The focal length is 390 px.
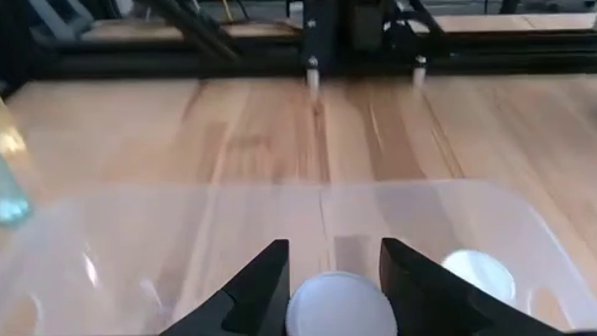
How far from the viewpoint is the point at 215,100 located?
14.94 inches

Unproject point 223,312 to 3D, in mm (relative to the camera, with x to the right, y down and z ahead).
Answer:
(-12, 24, 64)

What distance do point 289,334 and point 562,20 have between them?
0.59m

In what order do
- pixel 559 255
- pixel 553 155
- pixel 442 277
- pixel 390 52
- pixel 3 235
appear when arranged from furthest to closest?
pixel 390 52
pixel 553 155
pixel 3 235
pixel 559 255
pixel 442 277

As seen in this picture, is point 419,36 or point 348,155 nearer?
point 348,155

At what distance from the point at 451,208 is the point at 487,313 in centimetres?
20.9

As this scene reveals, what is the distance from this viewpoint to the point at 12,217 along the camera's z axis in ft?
0.84

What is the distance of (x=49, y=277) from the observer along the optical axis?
0.22 meters

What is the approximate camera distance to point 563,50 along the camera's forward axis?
410 millimetres

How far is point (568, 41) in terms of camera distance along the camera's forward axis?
0.42 meters

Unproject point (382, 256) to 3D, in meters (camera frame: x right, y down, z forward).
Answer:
(0.021, 0.022, 0.098)

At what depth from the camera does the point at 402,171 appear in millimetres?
290

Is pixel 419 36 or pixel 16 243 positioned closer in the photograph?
pixel 16 243

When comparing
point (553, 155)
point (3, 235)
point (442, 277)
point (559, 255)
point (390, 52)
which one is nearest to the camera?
point (442, 277)

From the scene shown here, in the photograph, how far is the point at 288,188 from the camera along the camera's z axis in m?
0.28

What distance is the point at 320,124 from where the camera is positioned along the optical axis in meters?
0.34

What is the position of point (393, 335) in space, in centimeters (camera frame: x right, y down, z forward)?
(2.1, 3.6, 8.3)

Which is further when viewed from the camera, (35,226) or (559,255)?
(35,226)

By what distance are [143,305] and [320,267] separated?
9.8 cm

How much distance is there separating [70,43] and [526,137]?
0.47 meters

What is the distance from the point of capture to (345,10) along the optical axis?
39.4cm

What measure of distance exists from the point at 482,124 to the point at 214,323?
329mm

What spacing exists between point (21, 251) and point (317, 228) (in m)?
0.18
